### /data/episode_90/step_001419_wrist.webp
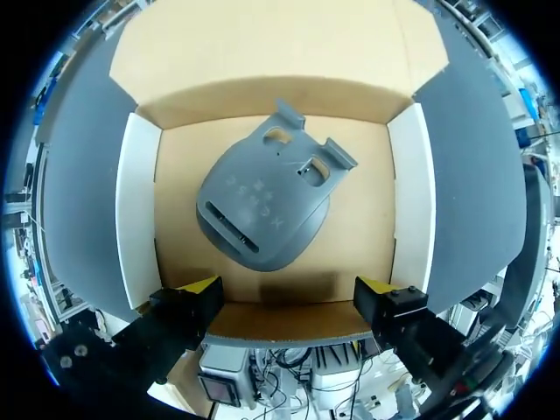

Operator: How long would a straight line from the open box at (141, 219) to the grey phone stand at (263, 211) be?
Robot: 9.8 cm
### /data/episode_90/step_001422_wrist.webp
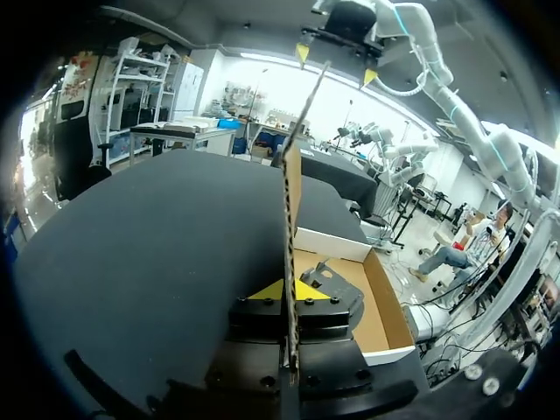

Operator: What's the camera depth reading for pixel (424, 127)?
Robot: 356.7 cm
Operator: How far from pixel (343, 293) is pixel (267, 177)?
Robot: 45.2 cm
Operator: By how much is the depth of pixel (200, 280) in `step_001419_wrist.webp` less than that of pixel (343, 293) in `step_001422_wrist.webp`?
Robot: 10.6 cm
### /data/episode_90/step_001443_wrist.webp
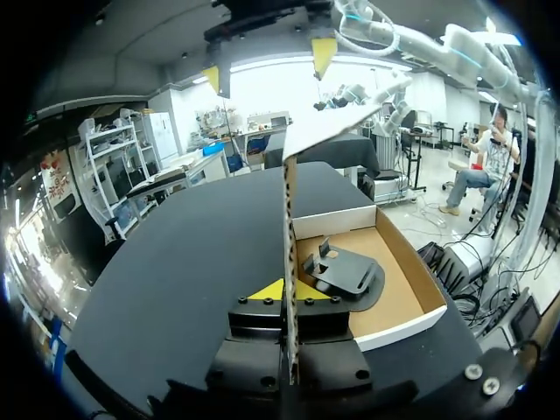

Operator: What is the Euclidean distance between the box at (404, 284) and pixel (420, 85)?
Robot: 614.4 cm
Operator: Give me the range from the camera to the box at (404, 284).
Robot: 19.0 cm
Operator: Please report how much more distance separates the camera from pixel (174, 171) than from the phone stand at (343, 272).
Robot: 96.4 cm
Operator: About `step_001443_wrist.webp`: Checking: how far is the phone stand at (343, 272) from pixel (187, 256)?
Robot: 28.1 cm
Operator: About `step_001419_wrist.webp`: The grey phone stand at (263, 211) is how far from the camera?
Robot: 10.4 cm
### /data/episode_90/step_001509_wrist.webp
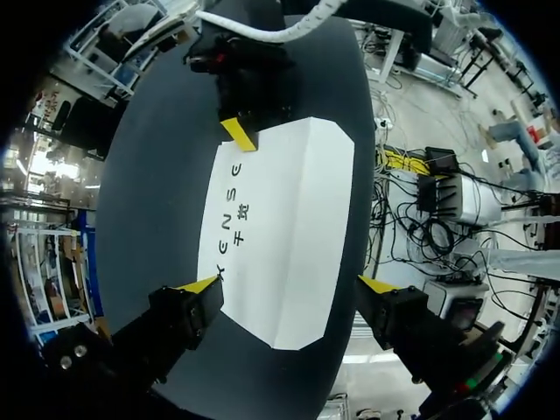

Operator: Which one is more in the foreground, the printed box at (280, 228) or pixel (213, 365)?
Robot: the printed box at (280, 228)
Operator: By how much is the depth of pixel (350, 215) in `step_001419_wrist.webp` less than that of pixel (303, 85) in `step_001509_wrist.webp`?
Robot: 12.7 cm
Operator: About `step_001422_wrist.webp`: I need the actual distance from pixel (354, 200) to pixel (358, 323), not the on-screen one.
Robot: 112.9 cm
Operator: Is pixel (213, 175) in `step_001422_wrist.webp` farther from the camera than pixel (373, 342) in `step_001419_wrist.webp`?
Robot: no
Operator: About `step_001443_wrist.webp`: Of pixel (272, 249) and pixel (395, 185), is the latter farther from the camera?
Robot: yes
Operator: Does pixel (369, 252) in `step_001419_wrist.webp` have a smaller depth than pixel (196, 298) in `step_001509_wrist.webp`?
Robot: no
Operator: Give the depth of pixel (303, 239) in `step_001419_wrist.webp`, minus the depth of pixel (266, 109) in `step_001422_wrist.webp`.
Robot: -386.5 cm
